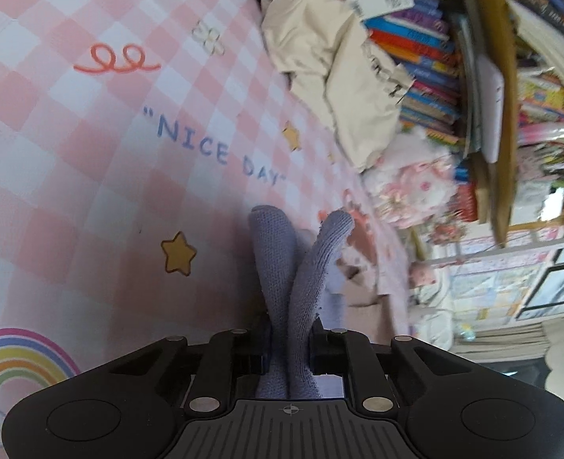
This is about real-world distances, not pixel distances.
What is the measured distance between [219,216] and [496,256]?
0.927m

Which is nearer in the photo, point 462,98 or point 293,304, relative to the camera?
point 293,304

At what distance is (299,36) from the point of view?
0.969 feet

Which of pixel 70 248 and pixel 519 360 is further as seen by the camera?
pixel 519 360

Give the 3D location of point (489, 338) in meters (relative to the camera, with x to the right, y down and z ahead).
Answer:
(2.580, 1.324, 2.846)

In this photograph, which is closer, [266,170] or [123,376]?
[123,376]

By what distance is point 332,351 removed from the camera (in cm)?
9.5

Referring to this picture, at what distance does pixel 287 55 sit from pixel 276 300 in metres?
0.287

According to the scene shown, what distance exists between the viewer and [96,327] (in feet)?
0.360

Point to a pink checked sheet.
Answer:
[93,163]

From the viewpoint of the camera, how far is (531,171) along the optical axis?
0.468m

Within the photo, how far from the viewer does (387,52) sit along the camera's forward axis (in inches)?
16.05

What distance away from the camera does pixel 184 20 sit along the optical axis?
0.186m

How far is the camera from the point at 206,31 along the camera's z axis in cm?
20.8

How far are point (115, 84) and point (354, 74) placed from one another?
0.332 m

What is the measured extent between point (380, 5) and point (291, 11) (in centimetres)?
13.3

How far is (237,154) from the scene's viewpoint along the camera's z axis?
0.222 m

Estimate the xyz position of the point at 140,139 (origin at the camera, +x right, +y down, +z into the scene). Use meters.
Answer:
(-0.079, -0.051, 0.148)
